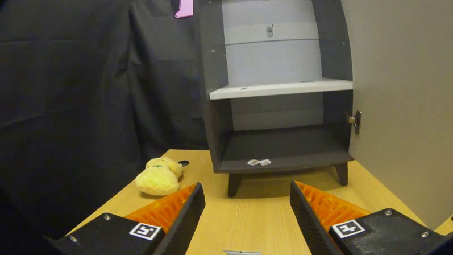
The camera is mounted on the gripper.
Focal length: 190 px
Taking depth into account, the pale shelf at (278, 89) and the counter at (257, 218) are 0.330 m apart.
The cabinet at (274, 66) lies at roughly 0.595 m from the camera.
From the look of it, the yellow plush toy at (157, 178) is 0.498 m from the camera.
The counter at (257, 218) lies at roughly 0.371 m from the camera.
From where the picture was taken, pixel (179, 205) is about 0.119 m away.
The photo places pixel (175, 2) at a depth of 0.847 m.
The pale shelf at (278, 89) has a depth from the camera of 0.360 m.
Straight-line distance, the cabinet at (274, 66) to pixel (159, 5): 0.863 m.
